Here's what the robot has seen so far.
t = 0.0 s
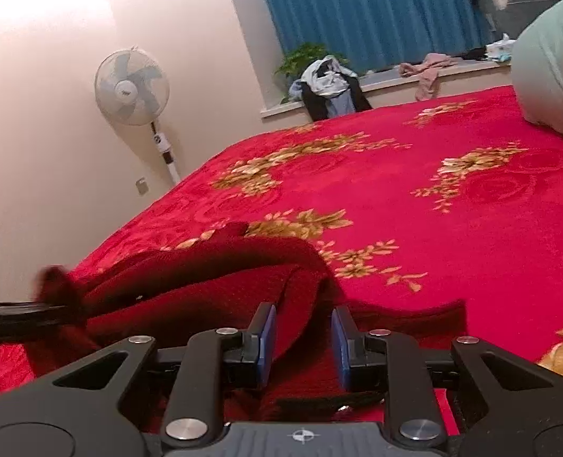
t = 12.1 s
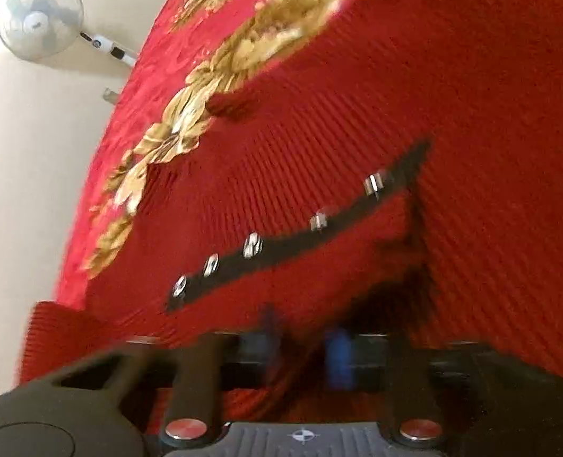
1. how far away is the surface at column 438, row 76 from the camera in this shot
Its depth is about 0.174 m.
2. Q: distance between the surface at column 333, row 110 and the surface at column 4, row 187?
I'd say 1.528 m.
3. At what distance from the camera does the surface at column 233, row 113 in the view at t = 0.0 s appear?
Close to 2.142 m.
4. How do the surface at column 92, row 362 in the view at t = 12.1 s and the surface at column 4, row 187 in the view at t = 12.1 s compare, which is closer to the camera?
That's the surface at column 92, row 362 in the view at t = 12.1 s.
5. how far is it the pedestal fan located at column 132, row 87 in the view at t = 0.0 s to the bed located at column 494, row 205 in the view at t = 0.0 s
Around 1.858 m, point to point.
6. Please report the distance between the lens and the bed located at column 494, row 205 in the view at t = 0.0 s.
About 0.541 m from the camera.
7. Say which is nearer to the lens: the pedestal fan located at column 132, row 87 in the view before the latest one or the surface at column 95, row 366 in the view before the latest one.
Should be the surface at column 95, row 366 in the view before the latest one.
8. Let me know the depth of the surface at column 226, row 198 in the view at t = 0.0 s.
Somewhere near 0.980 m.
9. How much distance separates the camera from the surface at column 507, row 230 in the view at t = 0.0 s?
Estimated at 0.469 m.
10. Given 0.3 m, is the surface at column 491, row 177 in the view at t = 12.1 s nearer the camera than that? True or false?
True
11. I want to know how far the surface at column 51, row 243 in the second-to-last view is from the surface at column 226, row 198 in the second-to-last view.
About 1.123 m, straight-line.
